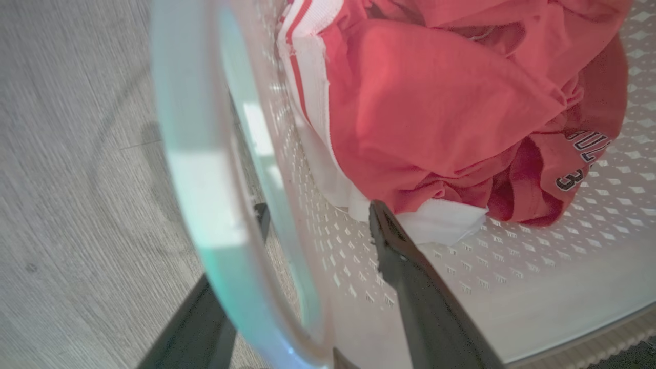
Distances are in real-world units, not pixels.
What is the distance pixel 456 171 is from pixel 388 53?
82mm

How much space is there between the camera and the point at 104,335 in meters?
0.25

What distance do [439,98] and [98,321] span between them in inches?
14.21

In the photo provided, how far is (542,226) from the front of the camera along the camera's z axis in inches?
6.78

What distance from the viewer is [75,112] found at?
0.17 meters

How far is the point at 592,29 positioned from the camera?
0.426 feet

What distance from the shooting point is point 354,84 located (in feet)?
0.42

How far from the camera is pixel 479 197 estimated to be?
17.0 cm

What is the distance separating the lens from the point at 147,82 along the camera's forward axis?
0.581 feet

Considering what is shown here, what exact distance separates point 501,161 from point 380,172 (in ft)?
0.27

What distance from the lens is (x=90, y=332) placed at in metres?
0.24

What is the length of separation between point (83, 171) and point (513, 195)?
0.33 metres

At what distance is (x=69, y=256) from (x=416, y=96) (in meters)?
0.31

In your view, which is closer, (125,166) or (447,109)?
(447,109)

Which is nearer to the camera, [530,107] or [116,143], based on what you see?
[530,107]

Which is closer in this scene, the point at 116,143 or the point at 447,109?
the point at 447,109

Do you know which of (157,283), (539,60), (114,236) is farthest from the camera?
(157,283)

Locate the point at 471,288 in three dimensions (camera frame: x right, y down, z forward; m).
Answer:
(0.086, 0.066, 0.146)

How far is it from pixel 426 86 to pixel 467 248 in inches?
4.45

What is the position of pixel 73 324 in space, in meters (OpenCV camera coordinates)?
(-0.254, 0.148, 0.236)

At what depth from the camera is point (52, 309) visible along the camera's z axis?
0.744 feet

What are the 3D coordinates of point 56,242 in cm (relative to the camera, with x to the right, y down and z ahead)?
(-23.5, 5.7, 20.7)

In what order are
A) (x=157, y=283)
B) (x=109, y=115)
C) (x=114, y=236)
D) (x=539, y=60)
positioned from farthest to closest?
1. (x=157, y=283)
2. (x=114, y=236)
3. (x=109, y=115)
4. (x=539, y=60)
